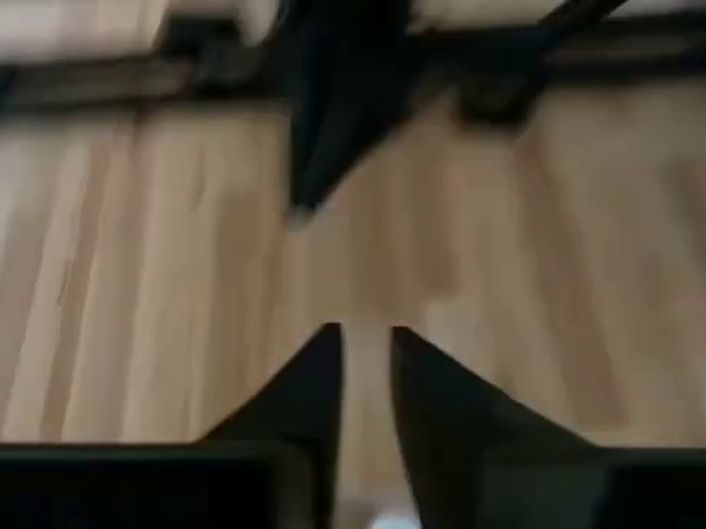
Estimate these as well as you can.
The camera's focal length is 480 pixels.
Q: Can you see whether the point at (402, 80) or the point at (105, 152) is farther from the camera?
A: the point at (105, 152)
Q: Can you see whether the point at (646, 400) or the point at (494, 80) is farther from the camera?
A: the point at (494, 80)
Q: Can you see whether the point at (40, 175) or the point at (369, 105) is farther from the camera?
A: the point at (40, 175)
